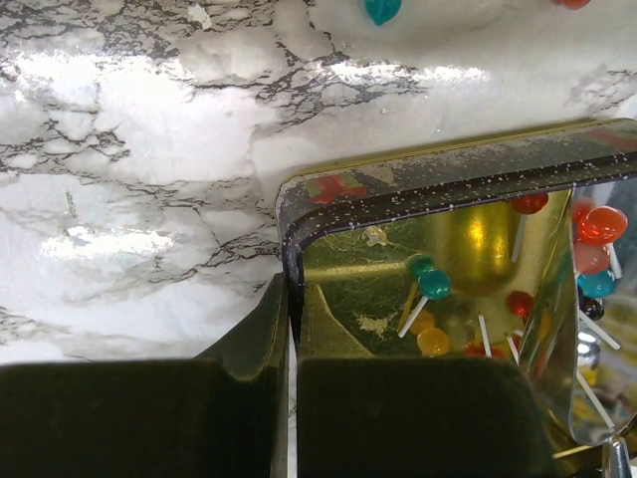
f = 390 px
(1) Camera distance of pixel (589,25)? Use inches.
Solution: 6.5
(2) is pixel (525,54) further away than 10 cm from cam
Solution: Yes
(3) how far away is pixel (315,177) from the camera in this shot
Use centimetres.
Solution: 15.4
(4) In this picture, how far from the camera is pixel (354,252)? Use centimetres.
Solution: 17.5
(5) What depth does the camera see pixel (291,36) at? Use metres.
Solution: 0.145
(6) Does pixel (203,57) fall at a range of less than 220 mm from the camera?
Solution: Yes
